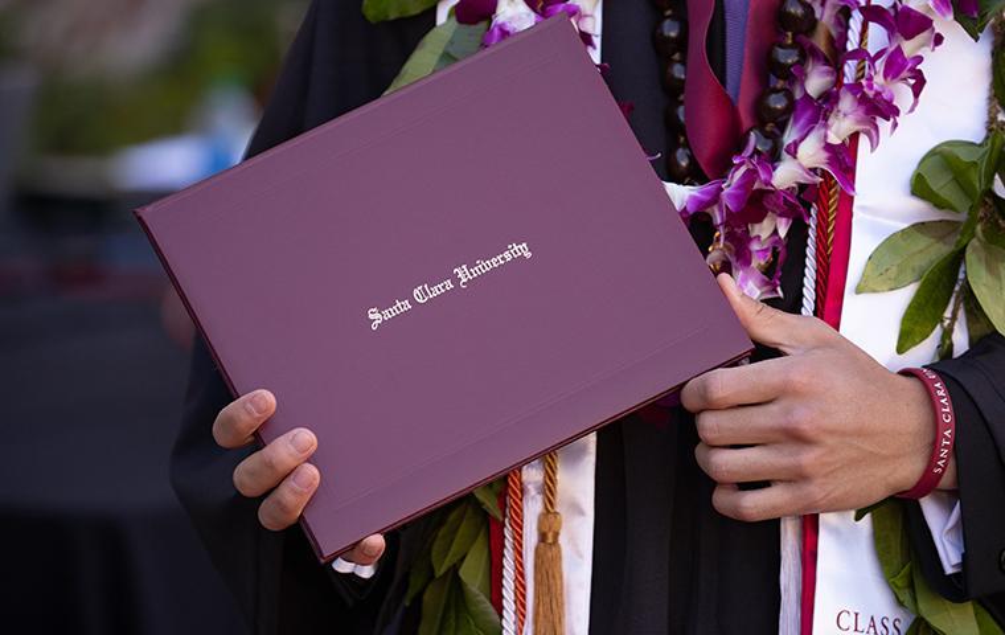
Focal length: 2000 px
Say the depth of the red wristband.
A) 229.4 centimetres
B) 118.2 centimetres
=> B
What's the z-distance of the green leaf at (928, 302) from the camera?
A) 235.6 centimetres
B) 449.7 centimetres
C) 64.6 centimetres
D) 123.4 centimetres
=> D
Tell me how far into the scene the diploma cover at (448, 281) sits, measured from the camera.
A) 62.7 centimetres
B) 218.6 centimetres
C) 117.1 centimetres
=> C
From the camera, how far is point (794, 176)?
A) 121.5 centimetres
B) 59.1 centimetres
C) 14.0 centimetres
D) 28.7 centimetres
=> A
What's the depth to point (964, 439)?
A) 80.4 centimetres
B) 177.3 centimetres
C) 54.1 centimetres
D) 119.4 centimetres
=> D
